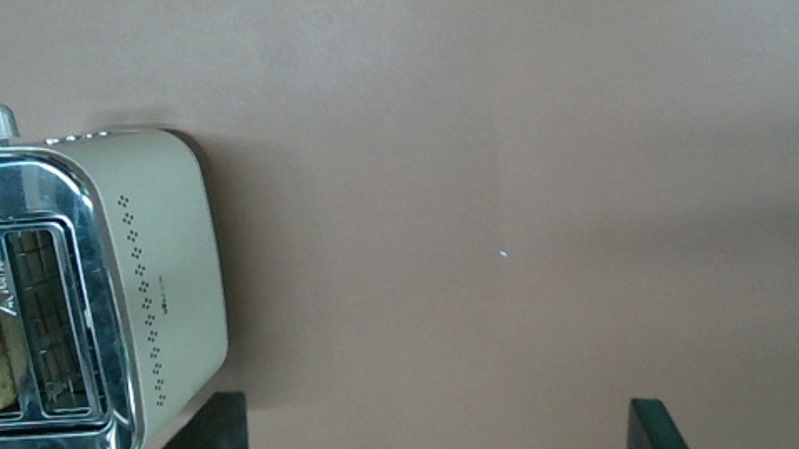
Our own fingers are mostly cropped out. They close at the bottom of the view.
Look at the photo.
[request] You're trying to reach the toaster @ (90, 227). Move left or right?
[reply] I'm going with left.
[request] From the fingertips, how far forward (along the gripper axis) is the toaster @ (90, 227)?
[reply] That'd be 27.8 centimeters.
